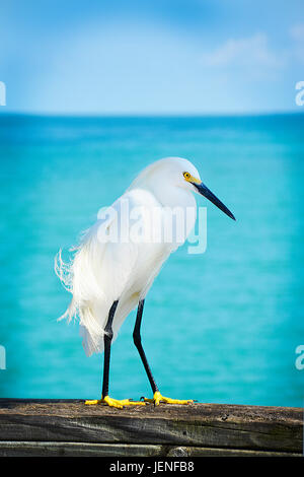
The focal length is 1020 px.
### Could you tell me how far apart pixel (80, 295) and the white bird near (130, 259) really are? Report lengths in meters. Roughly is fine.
They're about 0.1m apart.

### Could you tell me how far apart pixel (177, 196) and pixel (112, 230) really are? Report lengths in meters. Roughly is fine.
They're about 0.1m apart.

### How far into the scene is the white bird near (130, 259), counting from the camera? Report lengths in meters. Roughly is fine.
Somewhere near 1.5m.

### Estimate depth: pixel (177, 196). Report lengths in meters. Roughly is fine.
Roughly 1.5m.

